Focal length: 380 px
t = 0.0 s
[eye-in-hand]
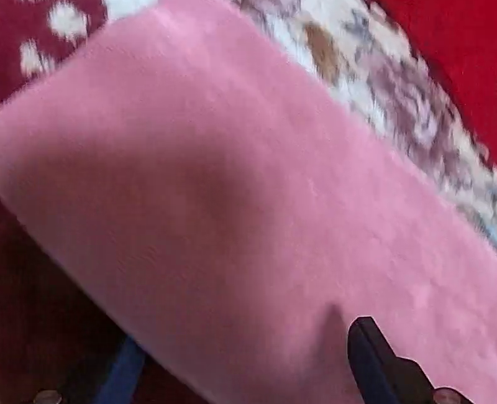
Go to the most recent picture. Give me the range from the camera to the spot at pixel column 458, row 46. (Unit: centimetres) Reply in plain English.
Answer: The camera is 38.0 cm from the spot at pixel column 458, row 46.
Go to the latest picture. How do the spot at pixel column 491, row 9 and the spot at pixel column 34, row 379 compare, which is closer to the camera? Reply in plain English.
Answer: Looks like the spot at pixel column 34, row 379.
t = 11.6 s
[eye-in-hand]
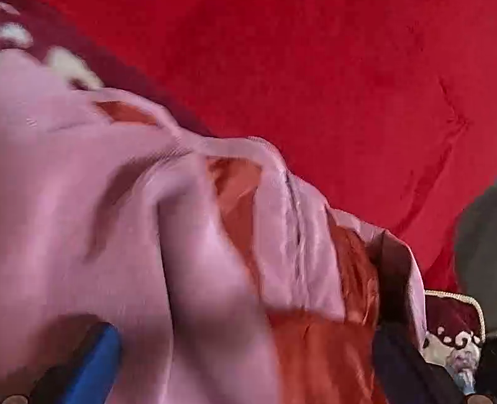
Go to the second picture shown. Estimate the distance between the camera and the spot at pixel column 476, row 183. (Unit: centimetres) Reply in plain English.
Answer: It's roughly 66.1 cm from the lens.
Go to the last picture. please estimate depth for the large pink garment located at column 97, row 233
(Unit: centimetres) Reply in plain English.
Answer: 11.8 cm, roughly.
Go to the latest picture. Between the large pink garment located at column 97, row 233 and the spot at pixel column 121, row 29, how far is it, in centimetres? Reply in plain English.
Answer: Somewhere around 16.6 cm.
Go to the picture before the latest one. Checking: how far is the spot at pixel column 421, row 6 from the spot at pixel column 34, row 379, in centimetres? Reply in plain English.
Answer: Looks like 49.5 cm.
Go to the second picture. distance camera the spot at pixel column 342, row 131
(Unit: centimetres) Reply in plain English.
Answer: 41.3 cm or so.
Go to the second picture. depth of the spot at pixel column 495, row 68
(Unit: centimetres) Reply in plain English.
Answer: Roughly 51.1 cm from the viewpoint.
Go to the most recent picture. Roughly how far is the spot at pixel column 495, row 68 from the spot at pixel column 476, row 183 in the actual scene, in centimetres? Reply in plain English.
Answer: About 24.3 cm.
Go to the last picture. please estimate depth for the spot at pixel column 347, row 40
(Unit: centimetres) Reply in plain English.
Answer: Around 36.1 cm.
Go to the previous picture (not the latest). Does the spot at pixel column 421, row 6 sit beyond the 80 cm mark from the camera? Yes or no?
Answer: no
